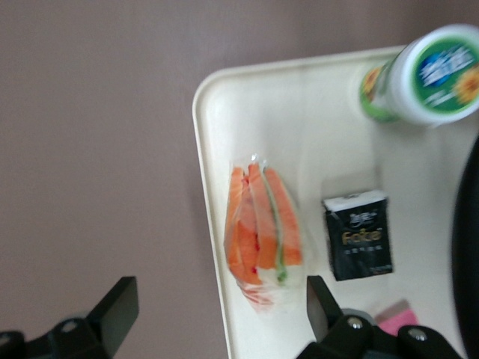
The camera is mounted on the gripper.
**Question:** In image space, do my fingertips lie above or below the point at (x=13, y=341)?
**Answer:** Above

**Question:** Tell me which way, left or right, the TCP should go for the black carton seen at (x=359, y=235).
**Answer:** Right

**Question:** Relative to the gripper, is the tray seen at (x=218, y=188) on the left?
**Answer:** Yes

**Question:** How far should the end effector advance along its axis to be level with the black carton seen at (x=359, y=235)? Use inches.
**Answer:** 3.6 inches

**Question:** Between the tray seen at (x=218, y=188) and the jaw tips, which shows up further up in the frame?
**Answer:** The tray seen at (x=218, y=188)

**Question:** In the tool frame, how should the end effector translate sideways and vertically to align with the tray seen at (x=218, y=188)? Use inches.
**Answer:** Left 0.6 inches and up 1.2 inches

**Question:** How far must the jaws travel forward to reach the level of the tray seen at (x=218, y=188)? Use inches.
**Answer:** 4.8 inches

